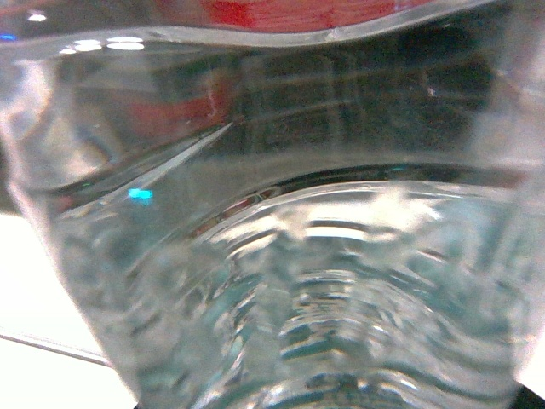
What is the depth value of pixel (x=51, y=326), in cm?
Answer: 25.0 cm.
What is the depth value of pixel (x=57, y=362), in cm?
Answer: 23.2 cm.
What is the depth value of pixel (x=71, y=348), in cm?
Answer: 23.5 cm.
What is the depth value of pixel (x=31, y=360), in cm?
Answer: 23.7 cm.
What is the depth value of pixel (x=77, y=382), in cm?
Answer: 22.6 cm.
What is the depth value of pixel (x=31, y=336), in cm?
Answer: 24.6 cm.
